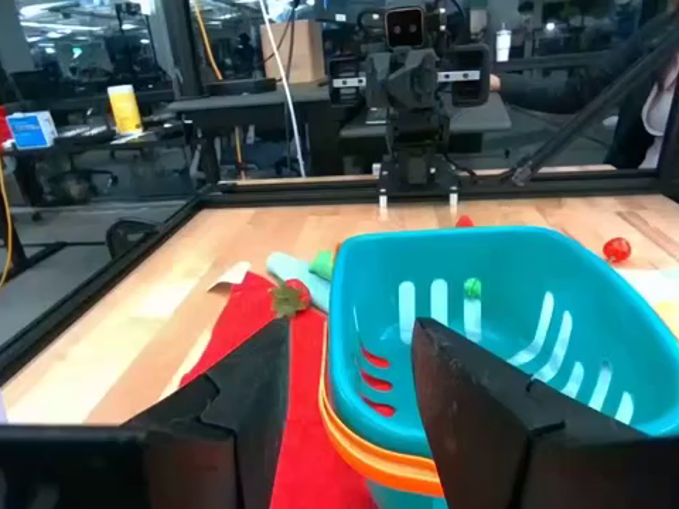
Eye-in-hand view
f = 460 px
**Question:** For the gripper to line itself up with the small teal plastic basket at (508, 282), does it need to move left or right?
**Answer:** right

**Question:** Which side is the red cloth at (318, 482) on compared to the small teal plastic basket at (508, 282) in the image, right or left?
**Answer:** left

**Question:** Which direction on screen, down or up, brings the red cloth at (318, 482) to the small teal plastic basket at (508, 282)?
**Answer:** up

